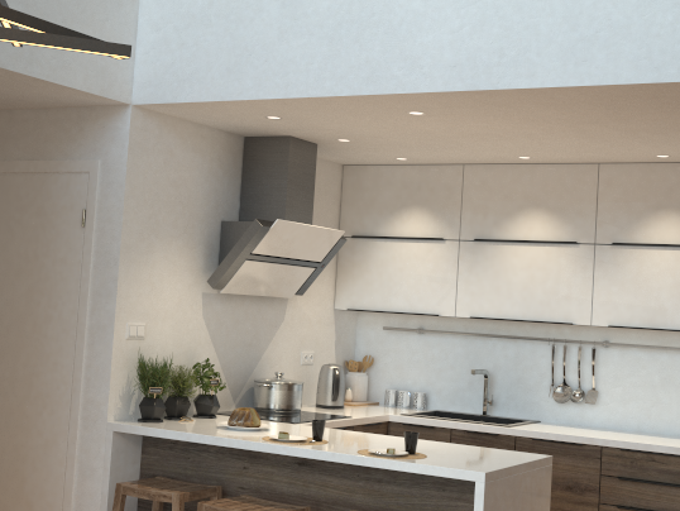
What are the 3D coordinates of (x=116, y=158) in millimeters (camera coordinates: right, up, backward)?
(-1100, 478, -5567)

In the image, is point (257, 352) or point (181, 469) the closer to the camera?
point (181, 469)

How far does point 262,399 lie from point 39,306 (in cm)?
136

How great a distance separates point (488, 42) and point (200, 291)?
228 centimetres

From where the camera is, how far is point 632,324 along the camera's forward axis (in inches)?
248

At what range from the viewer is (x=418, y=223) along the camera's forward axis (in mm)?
7026

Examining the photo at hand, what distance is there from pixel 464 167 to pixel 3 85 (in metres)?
2.87

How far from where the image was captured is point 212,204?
6143 mm

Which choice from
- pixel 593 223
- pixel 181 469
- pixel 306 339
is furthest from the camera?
pixel 306 339

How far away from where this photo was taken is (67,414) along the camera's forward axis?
5604 mm

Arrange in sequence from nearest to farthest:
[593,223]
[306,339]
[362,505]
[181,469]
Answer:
[362,505]
[181,469]
[593,223]
[306,339]

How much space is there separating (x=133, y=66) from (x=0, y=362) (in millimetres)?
1683

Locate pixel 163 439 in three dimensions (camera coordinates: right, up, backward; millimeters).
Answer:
(-867, -906, -5576)

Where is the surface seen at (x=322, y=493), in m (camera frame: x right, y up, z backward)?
(-0.08, -1.08, -5.10)

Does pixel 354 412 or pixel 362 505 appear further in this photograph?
pixel 354 412

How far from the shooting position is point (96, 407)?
5514 mm

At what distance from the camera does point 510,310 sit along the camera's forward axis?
668 cm

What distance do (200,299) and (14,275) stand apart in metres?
0.96

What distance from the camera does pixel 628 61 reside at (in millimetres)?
4293

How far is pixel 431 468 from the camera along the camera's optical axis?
4594mm

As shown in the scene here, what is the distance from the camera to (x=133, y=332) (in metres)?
5.60

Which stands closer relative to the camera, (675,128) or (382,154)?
(675,128)

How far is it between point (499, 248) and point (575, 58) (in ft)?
8.04
